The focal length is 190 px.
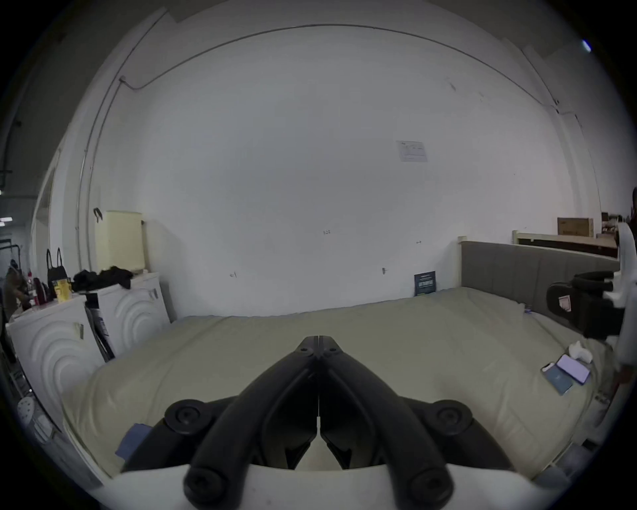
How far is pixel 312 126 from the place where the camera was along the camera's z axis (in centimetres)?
107.7

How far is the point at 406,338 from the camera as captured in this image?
2.153ft

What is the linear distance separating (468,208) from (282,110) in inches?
61.11

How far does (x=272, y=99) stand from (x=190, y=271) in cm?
141.4

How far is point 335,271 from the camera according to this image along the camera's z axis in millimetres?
1174

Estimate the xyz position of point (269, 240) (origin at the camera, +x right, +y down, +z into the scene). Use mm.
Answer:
(-305, -95, 1159)

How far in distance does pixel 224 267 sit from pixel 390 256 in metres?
1.11

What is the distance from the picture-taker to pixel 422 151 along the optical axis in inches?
42.75

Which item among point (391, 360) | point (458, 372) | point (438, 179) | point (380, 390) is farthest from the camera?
point (438, 179)

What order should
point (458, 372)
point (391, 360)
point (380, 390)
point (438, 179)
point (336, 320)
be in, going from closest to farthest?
point (380, 390) → point (458, 372) → point (391, 360) → point (336, 320) → point (438, 179)

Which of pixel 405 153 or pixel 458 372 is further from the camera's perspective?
pixel 405 153

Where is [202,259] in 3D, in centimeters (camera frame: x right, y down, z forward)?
(-82.0, 2.9, 117.6)

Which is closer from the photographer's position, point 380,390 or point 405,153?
point 380,390

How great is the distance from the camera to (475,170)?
3.546 ft

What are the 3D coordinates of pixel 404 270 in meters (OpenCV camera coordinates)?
(0.577, 0.100, 1.173)

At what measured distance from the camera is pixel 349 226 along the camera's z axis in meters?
1.15

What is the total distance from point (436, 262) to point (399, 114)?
1121 millimetres

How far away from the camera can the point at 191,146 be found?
1.09 m

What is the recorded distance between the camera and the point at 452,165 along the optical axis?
1087 mm

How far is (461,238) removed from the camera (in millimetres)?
1089

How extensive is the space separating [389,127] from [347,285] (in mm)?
1145

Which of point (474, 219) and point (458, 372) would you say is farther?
point (474, 219)

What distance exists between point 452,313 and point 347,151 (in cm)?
112.4
